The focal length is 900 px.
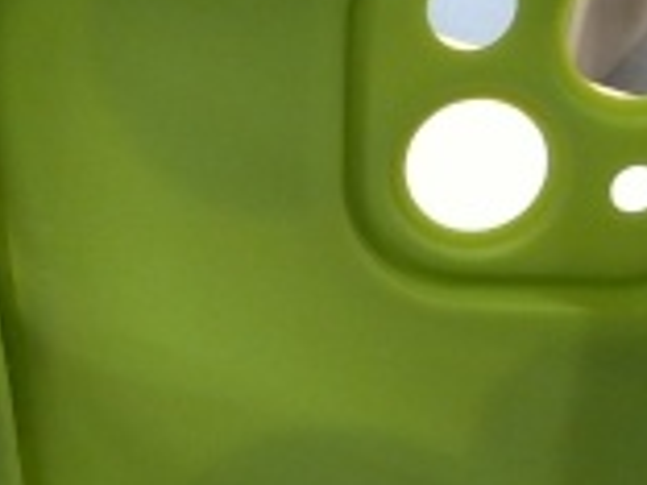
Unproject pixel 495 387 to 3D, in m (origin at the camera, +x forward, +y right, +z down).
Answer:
(0.084, 0.016, 0.013)

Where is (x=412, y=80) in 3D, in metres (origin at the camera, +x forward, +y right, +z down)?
(0.073, 0.007, -0.013)

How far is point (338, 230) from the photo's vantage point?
0.079 meters

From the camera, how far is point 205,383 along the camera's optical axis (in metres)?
0.083

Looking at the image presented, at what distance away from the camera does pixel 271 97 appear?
74mm

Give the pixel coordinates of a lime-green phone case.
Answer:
[367,358]

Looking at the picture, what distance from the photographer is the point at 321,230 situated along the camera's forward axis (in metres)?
0.079

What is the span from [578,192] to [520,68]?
13mm

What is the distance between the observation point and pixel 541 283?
3.24 inches

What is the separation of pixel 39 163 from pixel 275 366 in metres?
0.028

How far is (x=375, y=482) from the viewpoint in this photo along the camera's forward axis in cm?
8.7

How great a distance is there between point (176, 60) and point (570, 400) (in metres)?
0.047

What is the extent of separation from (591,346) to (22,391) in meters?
0.052

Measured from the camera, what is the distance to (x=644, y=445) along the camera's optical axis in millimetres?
86

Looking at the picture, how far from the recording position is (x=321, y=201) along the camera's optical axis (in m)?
0.077
